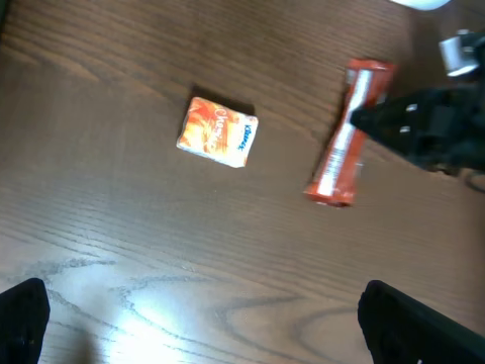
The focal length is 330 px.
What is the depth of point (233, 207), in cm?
37.5
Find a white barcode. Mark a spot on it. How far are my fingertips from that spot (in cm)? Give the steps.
Where the fingertips would meet: at (197, 298), depth ≈ 9.5 cm
White barcode: at (364, 79), depth ≈ 38.0 cm
Forward = object depth - fingertip depth = 38.0 - 9.5 = 28.5 cm
Right of the fingertips ≈ 19.1 cm
Down from the fingertips ≈ -15.4 cm
Distance = √(forward² + right² + down²) = √(28.5² + 19.1² + (-15.4)²) = 37.6 cm
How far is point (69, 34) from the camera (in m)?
0.338
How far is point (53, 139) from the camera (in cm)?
34.2
